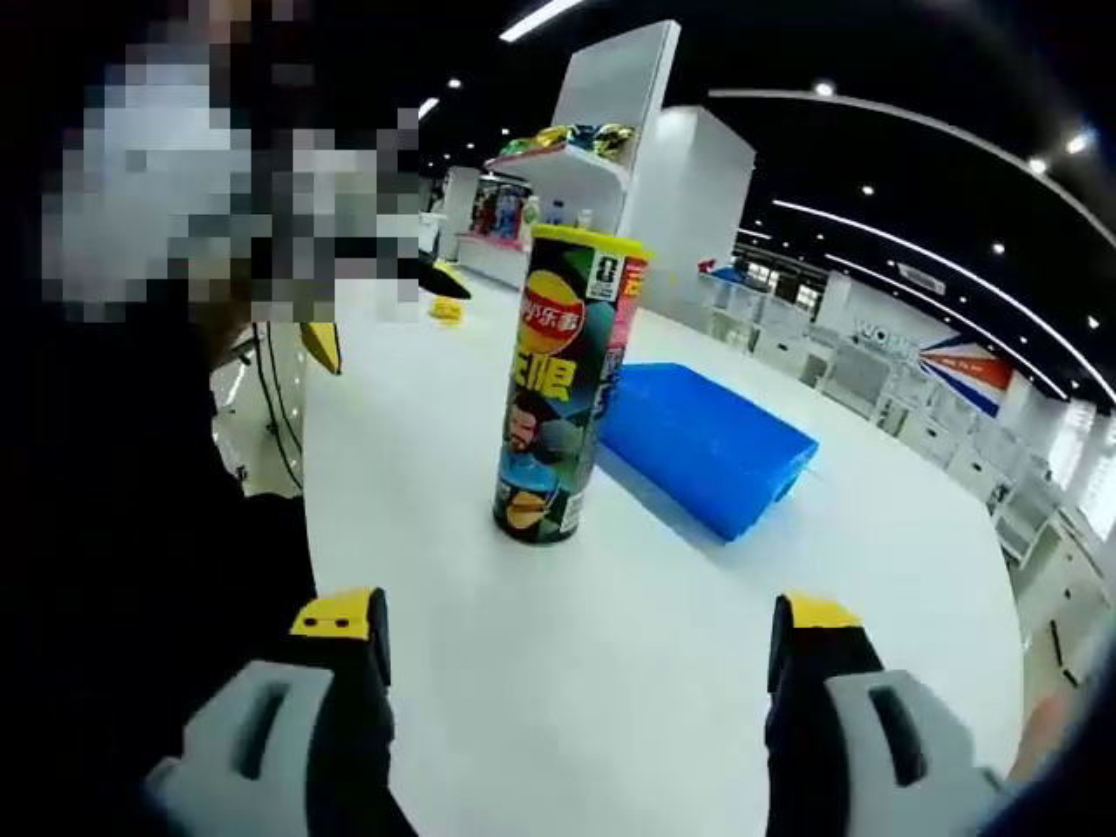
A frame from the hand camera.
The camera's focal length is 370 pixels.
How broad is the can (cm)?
6.0 cm
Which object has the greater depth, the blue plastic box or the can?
the blue plastic box
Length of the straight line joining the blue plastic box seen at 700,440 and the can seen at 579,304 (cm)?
18.0 cm
